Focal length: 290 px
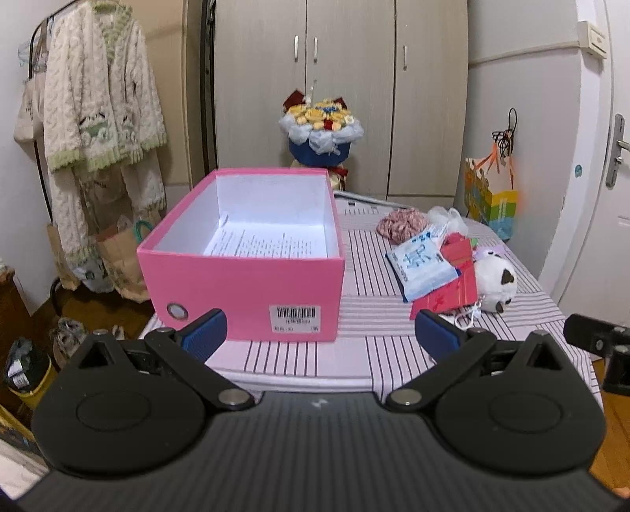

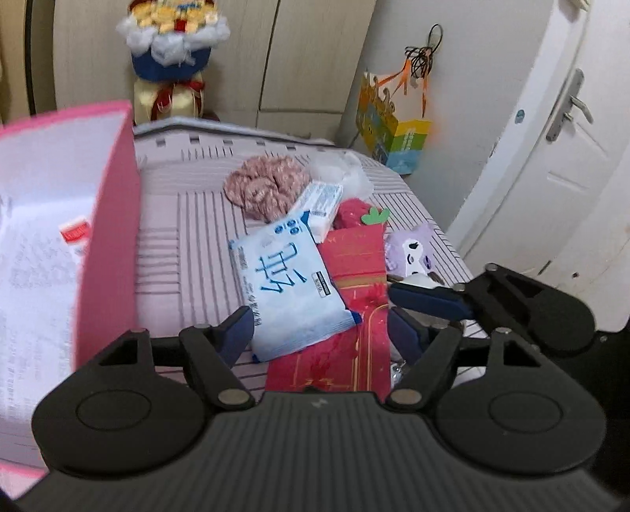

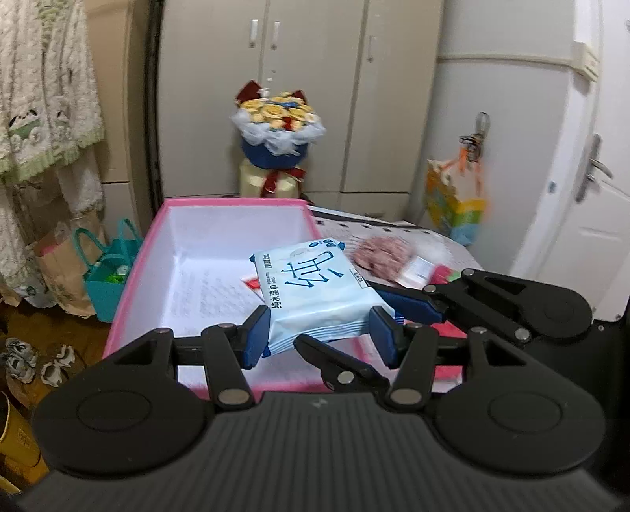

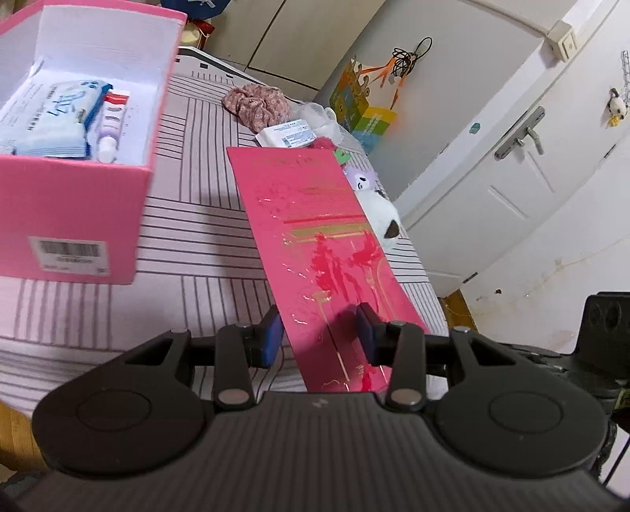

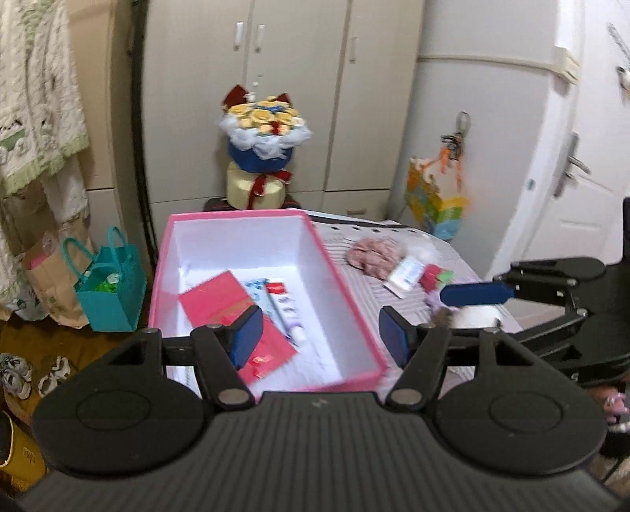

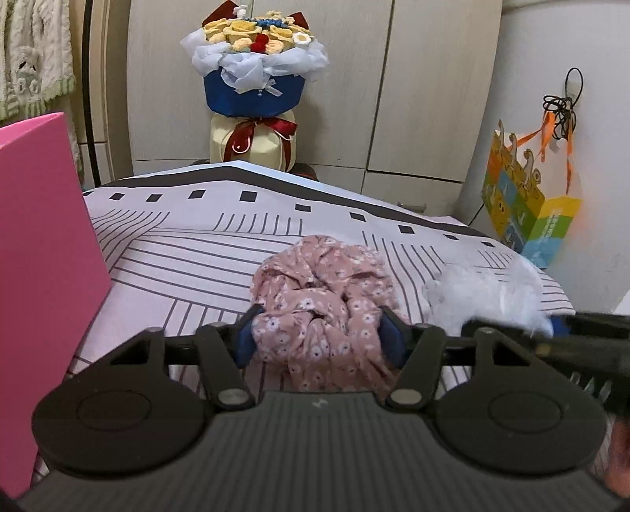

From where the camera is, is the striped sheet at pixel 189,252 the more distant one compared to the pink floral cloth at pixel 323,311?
yes
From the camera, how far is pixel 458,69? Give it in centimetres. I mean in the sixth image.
65.8 cm
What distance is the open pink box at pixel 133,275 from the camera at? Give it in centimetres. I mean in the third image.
24.5 cm
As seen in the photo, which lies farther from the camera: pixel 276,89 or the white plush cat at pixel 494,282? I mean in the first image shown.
pixel 276,89
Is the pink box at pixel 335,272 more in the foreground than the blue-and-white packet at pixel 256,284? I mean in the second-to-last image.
yes
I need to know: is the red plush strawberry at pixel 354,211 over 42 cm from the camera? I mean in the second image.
no
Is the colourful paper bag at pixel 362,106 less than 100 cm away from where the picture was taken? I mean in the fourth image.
yes
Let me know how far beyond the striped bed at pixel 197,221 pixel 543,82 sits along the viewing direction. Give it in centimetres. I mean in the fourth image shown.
28.4 cm
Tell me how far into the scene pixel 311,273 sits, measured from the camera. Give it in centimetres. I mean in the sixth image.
15.4 cm
